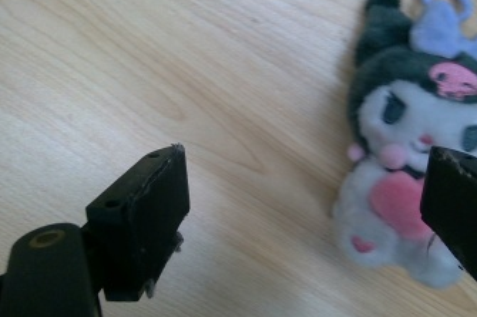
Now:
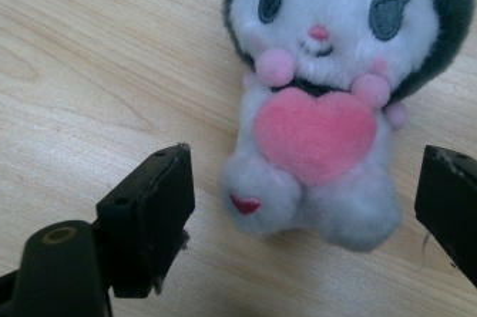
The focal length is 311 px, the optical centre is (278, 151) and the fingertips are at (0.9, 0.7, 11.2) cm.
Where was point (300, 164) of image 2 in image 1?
[408, 225]
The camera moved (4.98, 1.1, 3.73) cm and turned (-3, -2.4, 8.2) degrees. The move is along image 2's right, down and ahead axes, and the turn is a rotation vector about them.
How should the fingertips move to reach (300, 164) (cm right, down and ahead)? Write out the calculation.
In image 1: (408, 225)
Lens distortion: small
With the camera's turn undone = (408, 225) rotated by (3, 2.4, -8.2) degrees = (430, 189)
Shift in x = 430 - 300 = 130 px
Pixels from centre = 430 - 278 = 152 px
Depth = (focal length * move right - pixels from centre * move ahead) / shift = (311 * 4.98 - 152 * 3.73) / 130 = (1548.78 - 566.96) / 130 = 981.82 / 130 = 7.6 cm
Right of the camera = (x - centre x) * depth / focal length = (300 - 278) * 7.6 / 311 = 0.5 cm
Down from the camera = (y - centre y) * depth / focal length = (164 - 151) * 7.6 / 311 = 0.3 cm
From the fingertips = (right, down, depth) - fingertips = (0.5, 0.3, 7.6) - (0.9, 0.7, 11.2) = (-0.4, -0.4, -3.6) cm
Between the fingers? maybe
